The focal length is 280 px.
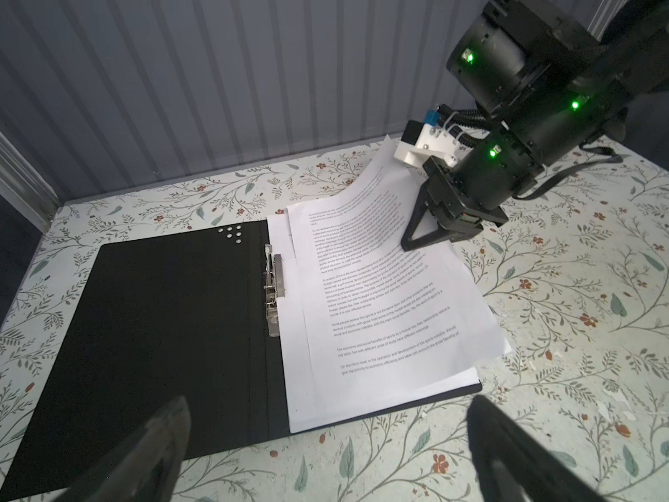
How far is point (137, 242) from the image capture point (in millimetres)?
449

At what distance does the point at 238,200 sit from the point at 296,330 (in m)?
0.274

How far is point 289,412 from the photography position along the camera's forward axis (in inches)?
11.66

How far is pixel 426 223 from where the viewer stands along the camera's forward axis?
0.340 m

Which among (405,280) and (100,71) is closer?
(405,280)

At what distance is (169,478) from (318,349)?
0.858 ft

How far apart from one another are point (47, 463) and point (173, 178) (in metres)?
0.473

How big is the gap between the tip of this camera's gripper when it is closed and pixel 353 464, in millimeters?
229

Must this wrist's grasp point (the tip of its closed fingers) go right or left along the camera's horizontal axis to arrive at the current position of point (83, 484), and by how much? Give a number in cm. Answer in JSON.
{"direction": "left", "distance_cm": 5.1}

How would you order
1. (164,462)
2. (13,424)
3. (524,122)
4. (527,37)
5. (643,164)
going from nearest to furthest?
(164,462) → (527,37) → (524,122) → (13,424) → (643,164)

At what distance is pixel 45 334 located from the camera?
0.356 meters

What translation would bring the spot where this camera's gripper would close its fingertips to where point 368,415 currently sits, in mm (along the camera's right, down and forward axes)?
(39, 111, 202)

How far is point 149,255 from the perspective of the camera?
0.432 metres

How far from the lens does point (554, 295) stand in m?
0.383

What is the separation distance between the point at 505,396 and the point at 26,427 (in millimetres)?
516

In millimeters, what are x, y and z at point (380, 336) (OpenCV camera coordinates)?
(56, 99, 347)

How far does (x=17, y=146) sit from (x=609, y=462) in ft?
2.959

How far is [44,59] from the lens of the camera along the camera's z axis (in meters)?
0.408

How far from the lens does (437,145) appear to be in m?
0.331

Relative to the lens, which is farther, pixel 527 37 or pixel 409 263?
pixel 409 263

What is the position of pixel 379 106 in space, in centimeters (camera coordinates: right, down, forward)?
(9.9, -29.6, 62.3)

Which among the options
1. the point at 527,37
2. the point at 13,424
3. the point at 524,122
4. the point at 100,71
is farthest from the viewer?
the point at 100,71

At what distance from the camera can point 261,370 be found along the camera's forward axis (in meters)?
0.323

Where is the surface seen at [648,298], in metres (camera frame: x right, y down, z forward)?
(0.410, 0.058, 0.378)

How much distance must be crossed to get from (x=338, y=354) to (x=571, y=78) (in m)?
0.313

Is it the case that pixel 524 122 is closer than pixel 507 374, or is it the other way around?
pixel 524 122

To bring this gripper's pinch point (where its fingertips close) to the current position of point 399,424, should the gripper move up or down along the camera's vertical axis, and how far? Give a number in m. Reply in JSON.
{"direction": "down", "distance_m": 0.117}
